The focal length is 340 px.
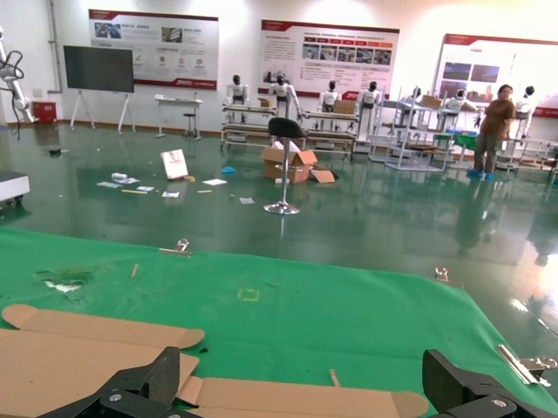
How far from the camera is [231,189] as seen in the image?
153.94 inches

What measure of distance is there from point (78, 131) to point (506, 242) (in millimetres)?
6930

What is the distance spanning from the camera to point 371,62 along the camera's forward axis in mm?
5195

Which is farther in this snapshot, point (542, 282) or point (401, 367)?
point (542, 282)

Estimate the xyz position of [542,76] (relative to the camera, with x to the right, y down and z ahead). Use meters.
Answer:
(3.694, -1.909, 4.764)

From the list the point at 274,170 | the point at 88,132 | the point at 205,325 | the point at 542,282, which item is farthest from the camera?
the point at 88,132

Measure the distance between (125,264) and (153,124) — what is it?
19.869 ft

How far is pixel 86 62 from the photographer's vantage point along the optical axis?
5.886 meters

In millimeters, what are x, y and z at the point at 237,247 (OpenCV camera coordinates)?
(-327, 276, 2591)

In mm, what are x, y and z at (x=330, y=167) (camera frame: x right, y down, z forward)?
(716, -638, 4996)

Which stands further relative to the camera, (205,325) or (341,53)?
(341,53)

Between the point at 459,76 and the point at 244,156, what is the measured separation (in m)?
3.417

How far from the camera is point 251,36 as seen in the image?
211.85 inches

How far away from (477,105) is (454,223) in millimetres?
2761

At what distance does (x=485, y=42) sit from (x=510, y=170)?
2.015m

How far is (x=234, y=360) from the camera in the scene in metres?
0.473

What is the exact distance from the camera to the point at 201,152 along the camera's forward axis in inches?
213.58

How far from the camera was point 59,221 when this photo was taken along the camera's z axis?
2741 millimetres

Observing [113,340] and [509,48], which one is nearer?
[113,340]

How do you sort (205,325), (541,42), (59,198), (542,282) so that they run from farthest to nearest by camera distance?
(541,42), (59,198), (542,282), (205,325)

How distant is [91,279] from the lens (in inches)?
25.19

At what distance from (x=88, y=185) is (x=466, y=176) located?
4.942 meters

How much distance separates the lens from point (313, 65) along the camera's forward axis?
17.610 feet
